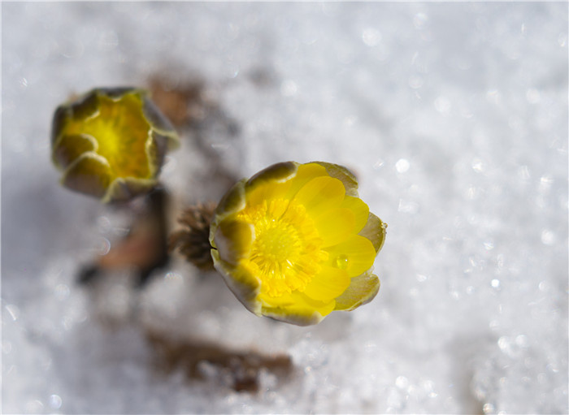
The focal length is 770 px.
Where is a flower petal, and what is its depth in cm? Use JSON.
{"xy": [299, 313], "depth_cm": 13.1}
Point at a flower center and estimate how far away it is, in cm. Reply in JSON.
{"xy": [284, 246], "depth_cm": 14.2}
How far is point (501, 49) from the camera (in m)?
0.178
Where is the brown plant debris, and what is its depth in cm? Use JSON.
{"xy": [217, 361], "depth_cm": 16.6}
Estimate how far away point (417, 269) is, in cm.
16.7
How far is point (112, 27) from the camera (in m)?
0.186
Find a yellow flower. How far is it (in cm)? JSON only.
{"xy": [297, 243], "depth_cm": 14.3}
